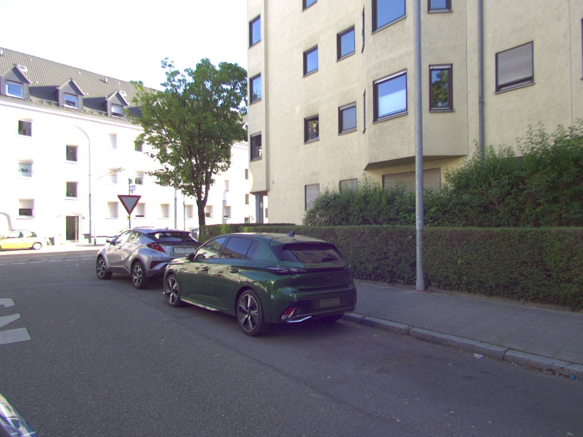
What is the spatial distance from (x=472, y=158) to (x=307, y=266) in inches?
286

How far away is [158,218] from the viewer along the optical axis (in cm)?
3651

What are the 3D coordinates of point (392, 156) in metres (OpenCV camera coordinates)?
(2.96, -1.76, 10.81)

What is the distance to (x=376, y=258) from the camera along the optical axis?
8.70 meters

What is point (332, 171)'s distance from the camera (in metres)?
14.0

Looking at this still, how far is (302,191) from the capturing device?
602 inches

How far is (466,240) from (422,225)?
1.76 metres

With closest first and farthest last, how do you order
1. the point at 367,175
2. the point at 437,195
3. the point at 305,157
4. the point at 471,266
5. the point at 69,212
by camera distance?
the point at 471,266
the point at 437,195
the point at 367,175
the point at 305,157
the point at 69,212

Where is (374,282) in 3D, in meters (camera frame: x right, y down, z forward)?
(1.99, 1.47, 8.80)

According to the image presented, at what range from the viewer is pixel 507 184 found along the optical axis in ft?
24.5

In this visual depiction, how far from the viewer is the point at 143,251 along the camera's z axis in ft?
30.0

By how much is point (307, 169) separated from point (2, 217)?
25.5m

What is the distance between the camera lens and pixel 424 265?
369 inches

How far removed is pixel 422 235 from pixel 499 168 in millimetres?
2111

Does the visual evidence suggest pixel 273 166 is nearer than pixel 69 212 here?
Yes

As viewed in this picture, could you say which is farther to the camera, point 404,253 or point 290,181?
point 290,181

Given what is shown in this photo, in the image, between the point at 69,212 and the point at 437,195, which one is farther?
the point at 69,212

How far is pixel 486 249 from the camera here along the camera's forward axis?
666 centimetres

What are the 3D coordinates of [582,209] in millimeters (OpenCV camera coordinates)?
(5246, -162, 6665)

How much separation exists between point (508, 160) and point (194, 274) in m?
7.02

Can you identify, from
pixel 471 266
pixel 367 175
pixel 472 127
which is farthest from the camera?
pixel 367 175

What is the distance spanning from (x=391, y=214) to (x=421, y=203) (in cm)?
189

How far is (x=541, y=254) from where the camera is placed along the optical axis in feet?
19.9
